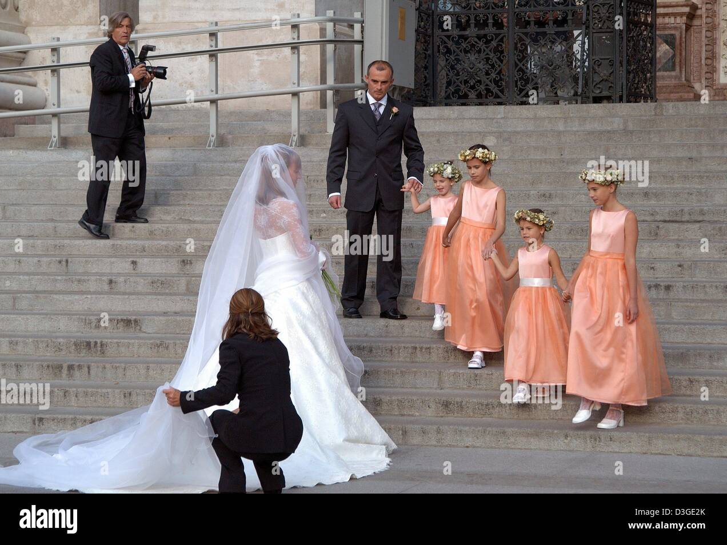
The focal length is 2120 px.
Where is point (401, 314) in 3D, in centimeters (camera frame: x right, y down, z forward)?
(33, 36, 1827)

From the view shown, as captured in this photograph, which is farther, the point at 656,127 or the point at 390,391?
the point at 656,127

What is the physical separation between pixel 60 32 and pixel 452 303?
1519 centimetres

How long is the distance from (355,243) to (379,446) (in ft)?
13.7

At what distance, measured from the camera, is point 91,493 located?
12.4 m

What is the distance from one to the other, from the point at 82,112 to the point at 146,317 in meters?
8.65

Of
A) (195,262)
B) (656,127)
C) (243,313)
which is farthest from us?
(656,127)

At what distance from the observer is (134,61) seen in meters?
22.3

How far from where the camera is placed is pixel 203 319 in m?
14.1

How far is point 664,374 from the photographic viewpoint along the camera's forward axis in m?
15.1

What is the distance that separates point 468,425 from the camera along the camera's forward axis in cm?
1513

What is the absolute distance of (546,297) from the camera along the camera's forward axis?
50.8 feet

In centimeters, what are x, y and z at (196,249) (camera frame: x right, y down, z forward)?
(-163, -23, 2070)

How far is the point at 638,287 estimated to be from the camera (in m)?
14.9

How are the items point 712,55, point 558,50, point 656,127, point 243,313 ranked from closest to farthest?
point 243,313 < point 656,127 < point 558,50 < point 712,55

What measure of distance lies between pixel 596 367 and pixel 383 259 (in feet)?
12.0

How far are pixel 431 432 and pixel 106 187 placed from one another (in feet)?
22.9

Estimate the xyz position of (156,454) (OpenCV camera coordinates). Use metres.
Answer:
(-1.21, 1.06, 12.41)

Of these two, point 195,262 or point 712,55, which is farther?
point 712,55

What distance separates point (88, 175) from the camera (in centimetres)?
2376

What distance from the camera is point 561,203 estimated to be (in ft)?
69.9

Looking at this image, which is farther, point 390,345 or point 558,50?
point 558,50

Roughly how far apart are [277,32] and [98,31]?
8.59 ft
